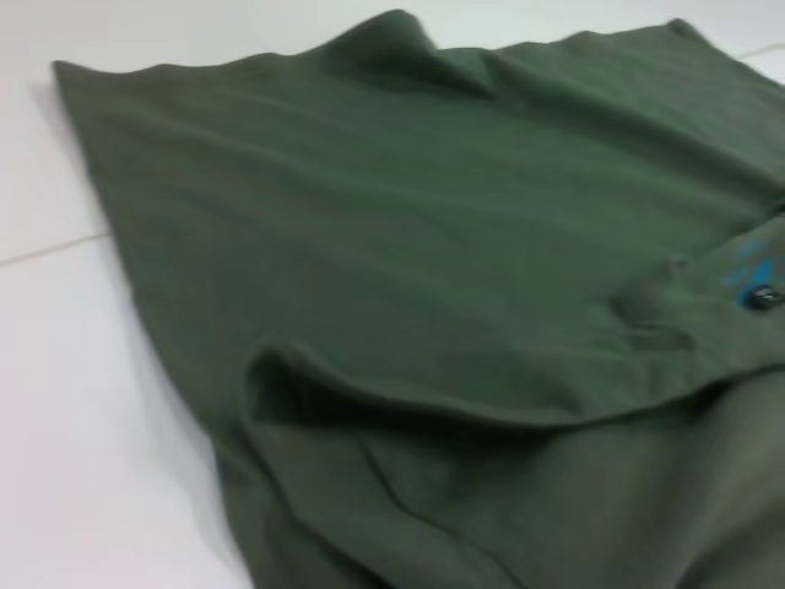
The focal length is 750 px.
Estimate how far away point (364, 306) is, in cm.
33.0
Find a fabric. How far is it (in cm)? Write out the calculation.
Location: (443, 282)
Edges: (135, 300), (746, 300)
Size in the image = 746 − 135 = 611 px
True size ≈ 28.4 cm
Distance from the camera = focal length × true size ÷ size in the image = 750 × 28.4 ÷ 611 = 34.9 cm
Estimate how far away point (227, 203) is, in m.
0.37
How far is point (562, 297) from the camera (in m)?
0.35
